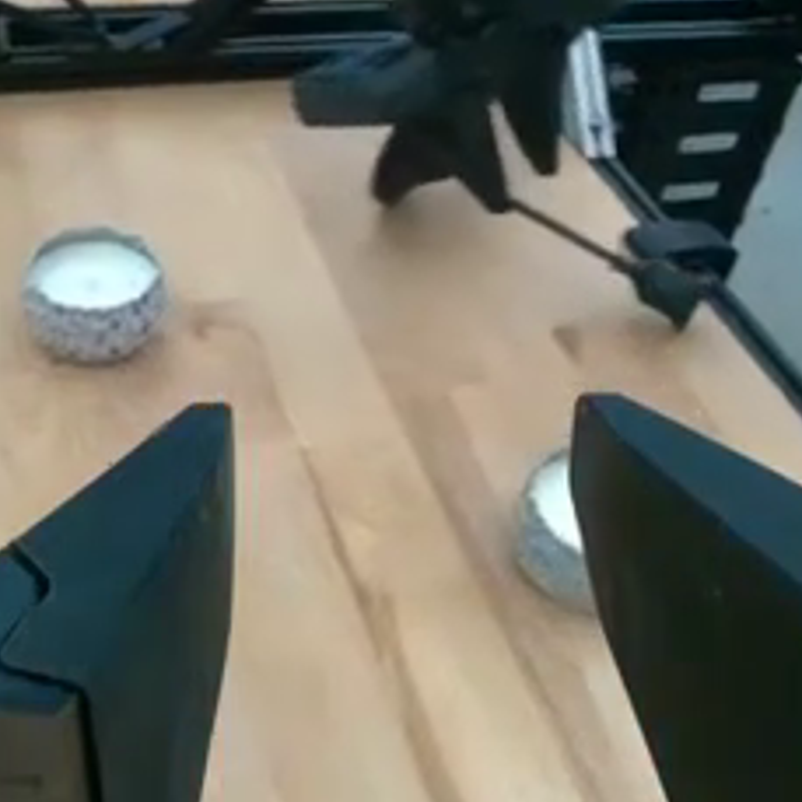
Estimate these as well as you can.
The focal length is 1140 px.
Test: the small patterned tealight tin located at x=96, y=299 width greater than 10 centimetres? No.
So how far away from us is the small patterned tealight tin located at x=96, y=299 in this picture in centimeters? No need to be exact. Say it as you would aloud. Forty-eight centimetres.
